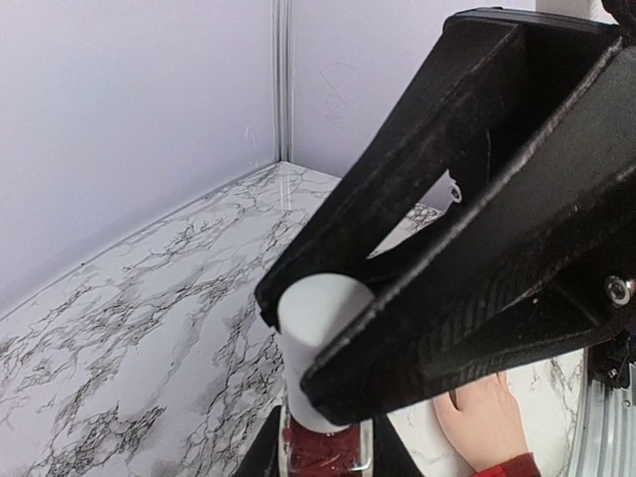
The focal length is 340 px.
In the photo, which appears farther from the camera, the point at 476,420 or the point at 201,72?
the point at 201,72

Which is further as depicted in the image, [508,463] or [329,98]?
[329,98]

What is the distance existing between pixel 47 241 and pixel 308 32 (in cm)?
67.1

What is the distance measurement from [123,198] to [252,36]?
1.424 ft

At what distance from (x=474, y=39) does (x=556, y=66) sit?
1.9cm

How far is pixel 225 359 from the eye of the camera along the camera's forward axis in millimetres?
346

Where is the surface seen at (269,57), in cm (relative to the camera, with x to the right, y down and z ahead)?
(-12.6, -43.5, 69.0)

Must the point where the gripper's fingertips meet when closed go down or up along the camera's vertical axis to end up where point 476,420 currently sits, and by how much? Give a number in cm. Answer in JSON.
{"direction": "down", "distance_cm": 10.6}

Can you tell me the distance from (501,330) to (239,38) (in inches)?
28.94

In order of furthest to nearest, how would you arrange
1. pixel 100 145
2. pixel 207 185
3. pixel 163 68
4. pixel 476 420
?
pixel 207 185, pixel 163 68, pixel 100 145, pixel 476 420

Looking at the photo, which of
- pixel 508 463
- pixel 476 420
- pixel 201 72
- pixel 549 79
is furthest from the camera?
pixel 201 72

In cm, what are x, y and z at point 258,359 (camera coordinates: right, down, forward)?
(-7.1, 12.5, 34.8)

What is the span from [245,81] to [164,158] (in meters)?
0.251

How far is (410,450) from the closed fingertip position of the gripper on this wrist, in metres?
0.232

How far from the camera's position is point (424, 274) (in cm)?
4.4

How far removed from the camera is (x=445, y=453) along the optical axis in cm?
25.6

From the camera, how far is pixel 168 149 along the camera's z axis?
57.4 cm

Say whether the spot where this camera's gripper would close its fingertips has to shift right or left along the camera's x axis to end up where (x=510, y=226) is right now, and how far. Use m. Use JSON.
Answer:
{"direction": "right", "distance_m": 0.024}

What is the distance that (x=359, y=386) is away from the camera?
5.1 centimetres

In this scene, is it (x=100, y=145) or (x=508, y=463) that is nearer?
(x=508, y=463)

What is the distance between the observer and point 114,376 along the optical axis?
310 millimetres

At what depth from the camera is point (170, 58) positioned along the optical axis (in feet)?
1.629

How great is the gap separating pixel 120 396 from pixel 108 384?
0.082 ft

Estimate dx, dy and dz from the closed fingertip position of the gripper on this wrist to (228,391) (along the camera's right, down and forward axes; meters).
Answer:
(-0.100, 0.097, 0.220)

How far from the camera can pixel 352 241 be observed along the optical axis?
0.194 feet

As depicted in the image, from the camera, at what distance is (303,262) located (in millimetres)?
60

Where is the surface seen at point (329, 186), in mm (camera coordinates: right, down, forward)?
(11, -121, 692)
